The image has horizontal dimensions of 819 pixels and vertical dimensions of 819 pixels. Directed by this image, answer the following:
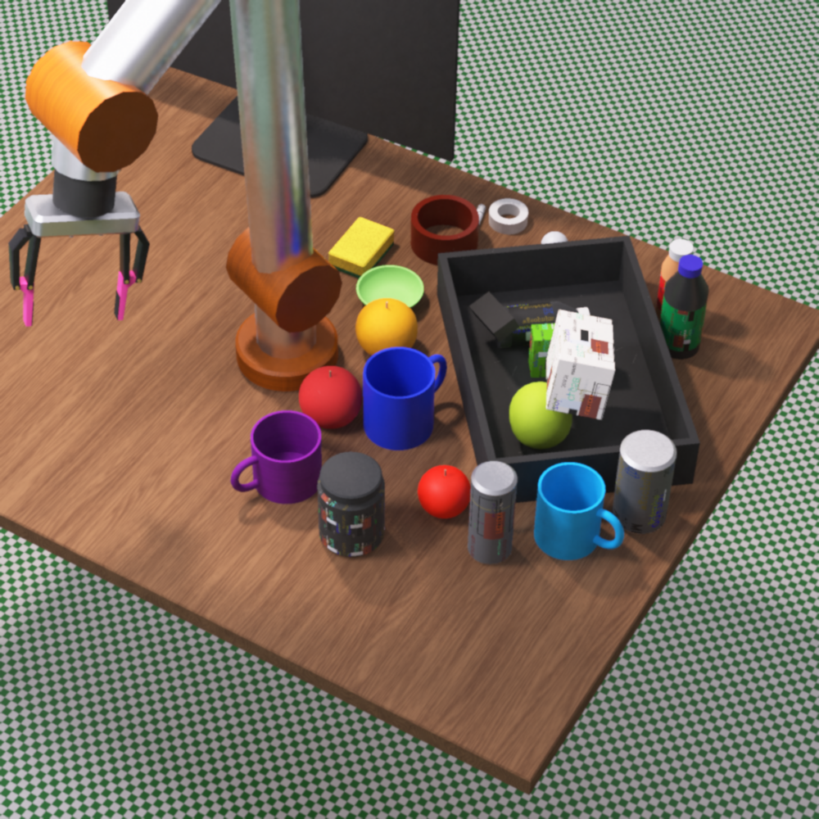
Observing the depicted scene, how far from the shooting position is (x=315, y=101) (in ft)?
9.314

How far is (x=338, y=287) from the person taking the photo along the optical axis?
2.529 metres

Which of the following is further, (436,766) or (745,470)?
(745,470)

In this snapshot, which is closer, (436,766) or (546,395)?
(546,395)

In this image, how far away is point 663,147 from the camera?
165.74 inches

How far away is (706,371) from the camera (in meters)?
2.634

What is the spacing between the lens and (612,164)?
4.171m

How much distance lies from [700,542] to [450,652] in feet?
4.093

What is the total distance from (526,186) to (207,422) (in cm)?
170.2

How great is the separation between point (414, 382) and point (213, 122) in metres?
0.630

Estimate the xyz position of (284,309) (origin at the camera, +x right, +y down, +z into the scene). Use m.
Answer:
(-0.154, -0.123, 2.489)

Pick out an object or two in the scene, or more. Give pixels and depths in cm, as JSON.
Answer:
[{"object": "jar", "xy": [351, 504], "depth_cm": 234.0}]

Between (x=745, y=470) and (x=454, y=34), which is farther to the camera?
(x=745, y=470)

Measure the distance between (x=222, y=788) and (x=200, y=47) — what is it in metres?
1.134

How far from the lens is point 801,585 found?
11.209 feet

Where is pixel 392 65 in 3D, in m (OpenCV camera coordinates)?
(-0.023, -0.465, 2.725)

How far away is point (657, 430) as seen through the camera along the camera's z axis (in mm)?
2557

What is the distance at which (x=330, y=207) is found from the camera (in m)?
2.847
